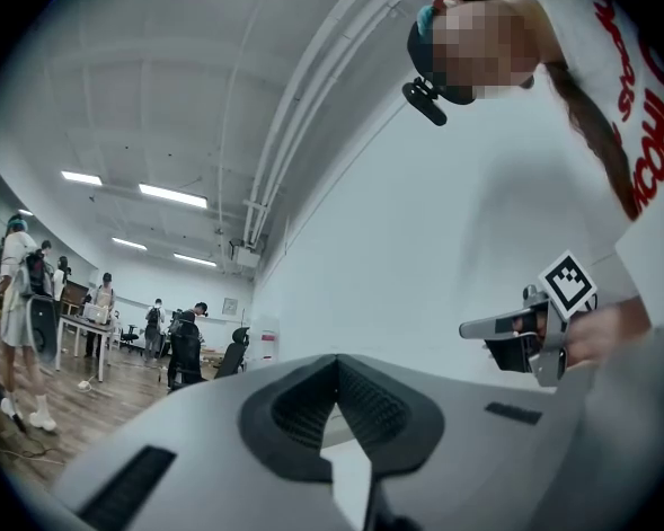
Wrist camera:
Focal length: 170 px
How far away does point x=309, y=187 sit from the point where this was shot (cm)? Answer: about 180.3 centimetres
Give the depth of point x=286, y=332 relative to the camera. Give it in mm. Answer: about 1416 millimetres
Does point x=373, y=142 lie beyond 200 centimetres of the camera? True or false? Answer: false
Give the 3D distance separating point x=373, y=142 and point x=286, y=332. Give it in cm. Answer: about 155.6 centimetres
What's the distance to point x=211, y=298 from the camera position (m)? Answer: about 4.308 metres
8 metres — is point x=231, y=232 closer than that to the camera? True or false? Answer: true
